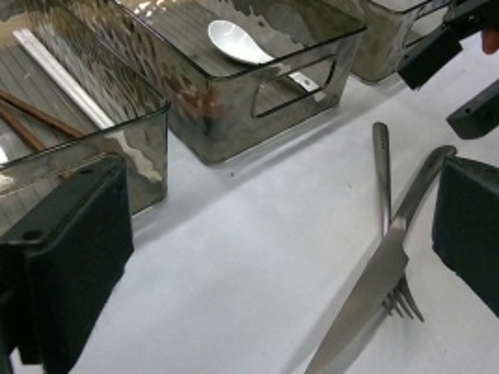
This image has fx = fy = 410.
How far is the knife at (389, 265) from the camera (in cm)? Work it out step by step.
Real size ≈ 1.9 cm
Edge pixels: (373, 256), (402, 272)
Size in pixels = √((402 - 373)² + (272 - 256)²) = 33 px
Depth = focal length · real size / size in pixels = 410 · 1.9 / 33 = 23.6 cm
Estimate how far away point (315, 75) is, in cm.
35.3
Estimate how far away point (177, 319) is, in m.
0.21
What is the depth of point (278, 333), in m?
0.21
